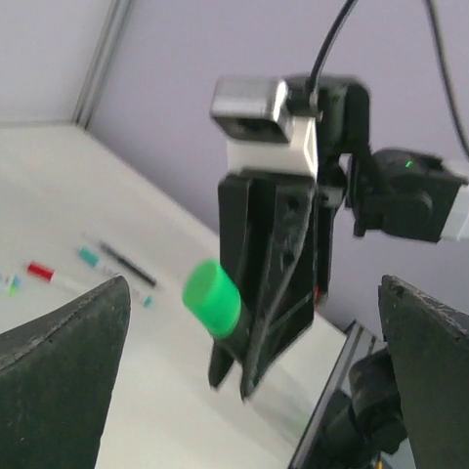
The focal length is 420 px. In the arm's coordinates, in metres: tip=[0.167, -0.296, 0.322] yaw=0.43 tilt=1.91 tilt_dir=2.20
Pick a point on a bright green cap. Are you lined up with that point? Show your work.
Bright green cap: pixel (209, 292)
Going straight down, the gripper lands: below the image
Error right in the image ≈ -0.006 m
Error up in the image ≈ 0.032 m
Image right, in the arm's axes = (cos(yaw), sin(yaw)) = (cos(0.43), sin(0.43)) = (0.909, 0.417)
Image up, in the arm's axes = (-sin(yaw), cos(yaw)) = (-0.417, 0.909)
Move = error right × image right + error up × image up = -0.006 × (0.909, 0.417) + 0.032 × (-0.417, 0.909) = (-0.019, 0.027) m
New position = tip + move = (0.167, -0.296) + (-0.019, 0.027) = (0.148, -0.269) m
Distance to move = √((-0.019)² + 0.027²) = 0.033 m
Lined up (within 0.02 m)? 0.033 ≥ 0.02, so no
